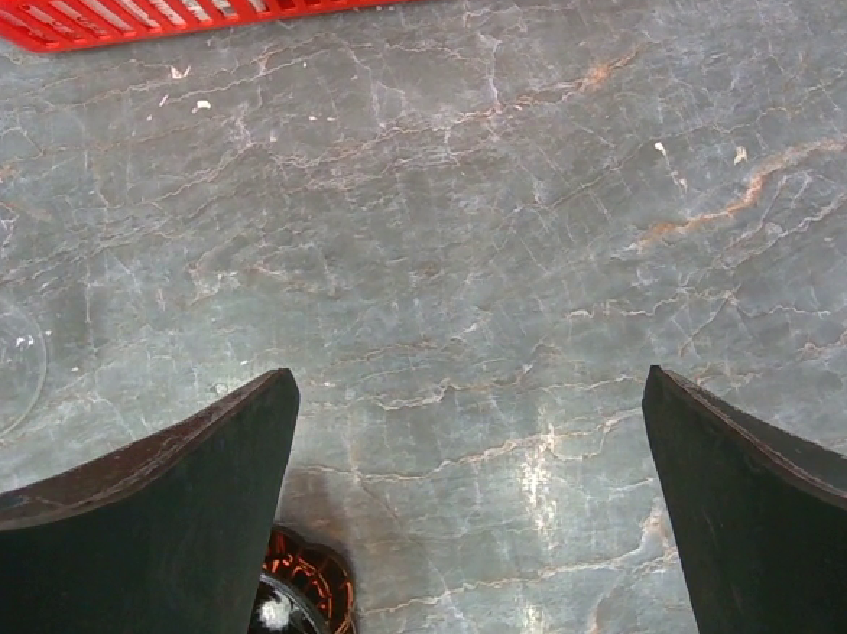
Q: Find the left/right offset of the red basket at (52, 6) relative to the tips of the gripper. Answer in mm. Roughly is fine. Positive means right.
A: -208
Q: How far away along the pointing direction is the red basket from the gripper fingertips? Answer in mm. Roughly is fine.
A: 233
